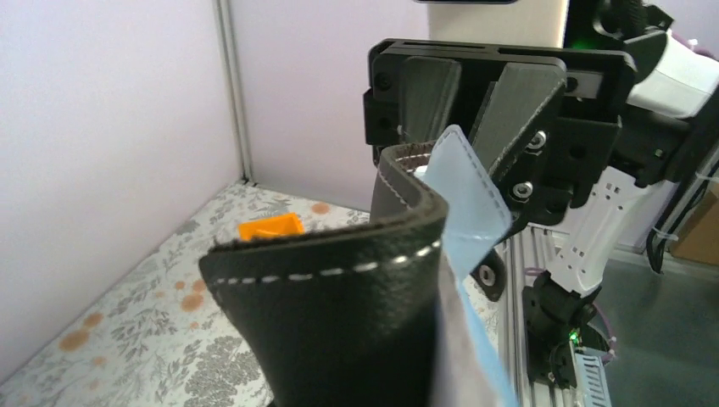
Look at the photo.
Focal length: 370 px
Q1. depth from camera for point column 524, row 110
(Unit: mm) Roughly is fine.
A1. 115 millimeters

Q2. is the camera less than 700 millimeters away from point column 16, row 196
Yes or no?
A2. yes

Q3. Point column 74, row 71 is less than 200 millimeters from camera, true? Yes or no?
A3. no

Q4. By how much does the camera's distance to point column 137, row 279 exceed its distance to point column 86, row 108, in mm? Roughly is fine.
A4. 140 millimeters

Q5. Tell me how far into the scene point column 571, row 181 sits, measured from the camera. (Unit: mm) Roughly is fine.
A5. 152 millimeters

Q6. What's the distance from my viewpoint to point column 70, row 200, in mm? Roughly is fine.
A6. 573 millimeters

Q7. How distant is point column 70, row 200 from point column 571, row 181, in mm? Roughly is fine.
A7. 690 millimeters

